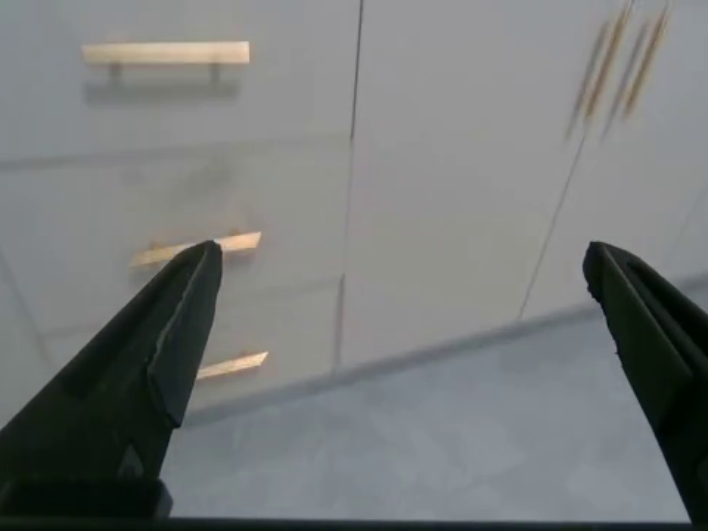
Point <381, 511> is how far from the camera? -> 768 mm.
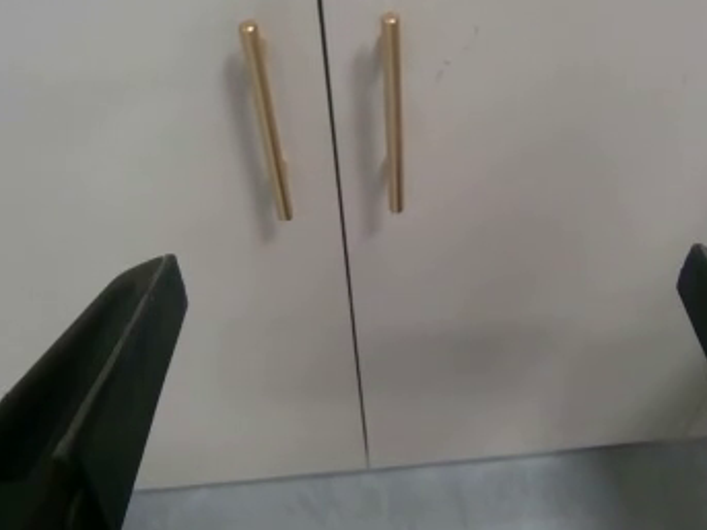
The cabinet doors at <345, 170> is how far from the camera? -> 451 mm.
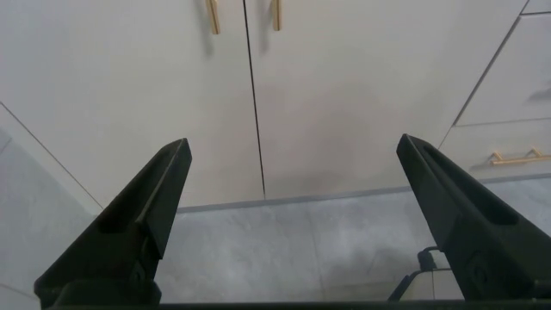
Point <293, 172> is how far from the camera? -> 612 mm.
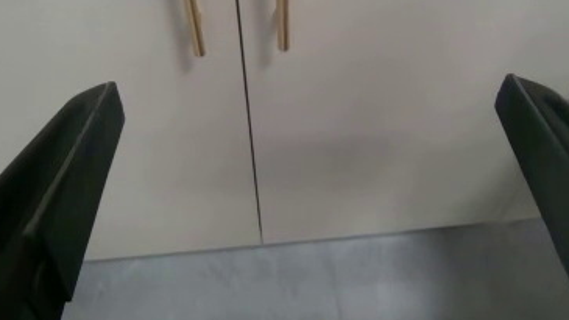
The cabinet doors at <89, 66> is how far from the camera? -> 461 mm.
